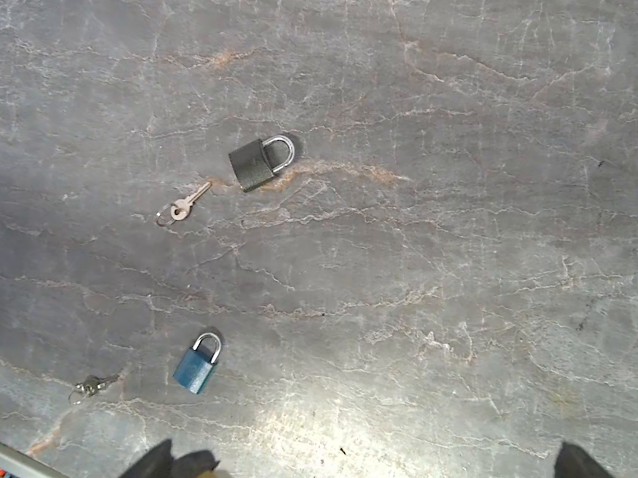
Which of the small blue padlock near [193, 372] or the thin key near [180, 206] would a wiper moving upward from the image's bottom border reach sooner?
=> the small blue padlock
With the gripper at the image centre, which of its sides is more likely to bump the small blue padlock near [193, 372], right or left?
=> left
